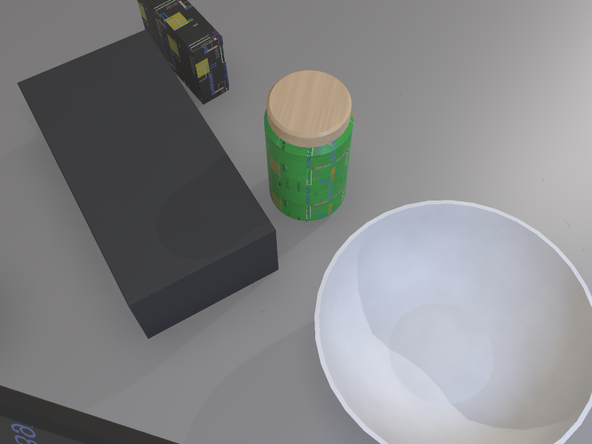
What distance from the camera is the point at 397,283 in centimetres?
51.6

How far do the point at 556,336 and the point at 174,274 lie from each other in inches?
10.56

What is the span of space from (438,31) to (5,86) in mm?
408

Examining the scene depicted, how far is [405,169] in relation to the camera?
57.9 centimetres

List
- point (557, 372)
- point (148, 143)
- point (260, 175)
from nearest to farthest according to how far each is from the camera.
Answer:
point (557, 372), point (148, 143), point (260, 175)

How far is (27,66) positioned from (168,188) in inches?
9.65

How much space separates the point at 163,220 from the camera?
47.9 cm

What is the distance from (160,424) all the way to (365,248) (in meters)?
0.191

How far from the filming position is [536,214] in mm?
557

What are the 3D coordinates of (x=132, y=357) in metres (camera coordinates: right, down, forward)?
(-0.120, 0.100, 0.503)

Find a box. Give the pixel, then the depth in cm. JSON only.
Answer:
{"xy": [188, 45], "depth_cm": 55.5}

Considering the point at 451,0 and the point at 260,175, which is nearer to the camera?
the point at 260,175

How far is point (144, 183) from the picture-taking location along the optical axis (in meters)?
0.494

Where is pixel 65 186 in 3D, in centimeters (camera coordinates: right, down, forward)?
(-19.4, -3.0, 57.3)

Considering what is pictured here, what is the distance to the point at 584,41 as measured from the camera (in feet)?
2.119

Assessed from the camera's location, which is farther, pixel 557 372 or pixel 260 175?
pixel 260 175

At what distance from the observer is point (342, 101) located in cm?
46.4

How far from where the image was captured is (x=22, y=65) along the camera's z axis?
0.636 meters
